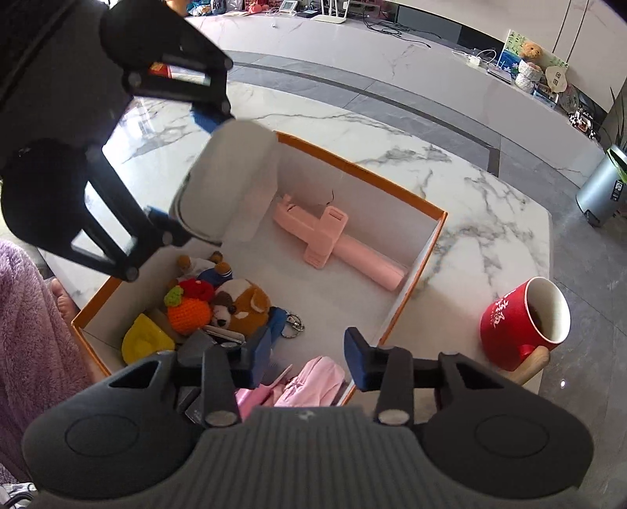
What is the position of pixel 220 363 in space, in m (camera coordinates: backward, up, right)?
(-0.081, -0.030, -0.027)

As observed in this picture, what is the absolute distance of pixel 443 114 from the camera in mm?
1313

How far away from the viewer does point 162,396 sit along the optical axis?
0.198 feet

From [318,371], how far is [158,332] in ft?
0.48

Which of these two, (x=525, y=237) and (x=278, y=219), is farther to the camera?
(x=525, y=237)

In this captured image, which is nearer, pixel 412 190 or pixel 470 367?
pixel 470 367

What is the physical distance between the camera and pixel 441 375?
0.08 m

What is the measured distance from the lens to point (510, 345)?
25.3cm

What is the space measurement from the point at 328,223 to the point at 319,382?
176mm

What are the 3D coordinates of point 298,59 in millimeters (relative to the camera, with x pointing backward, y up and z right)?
(-1586, 1338, -75)

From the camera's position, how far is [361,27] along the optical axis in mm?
1256

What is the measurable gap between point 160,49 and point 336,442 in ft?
0.57

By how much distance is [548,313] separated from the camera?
0.828 ft

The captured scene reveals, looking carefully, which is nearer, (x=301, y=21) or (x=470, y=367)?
(x=470, y=367)

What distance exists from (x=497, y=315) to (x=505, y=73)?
5.349ft

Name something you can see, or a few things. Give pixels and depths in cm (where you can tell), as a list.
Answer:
- grey bin (600, 188)
- marble table (470, 204): 42.7 cm
- red mug (525, 325): 23.1 cm
- pink selfie stick (333, 239): 32.4 cm

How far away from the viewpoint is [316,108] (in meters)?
0.55

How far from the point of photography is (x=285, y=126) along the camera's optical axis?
1.664ft
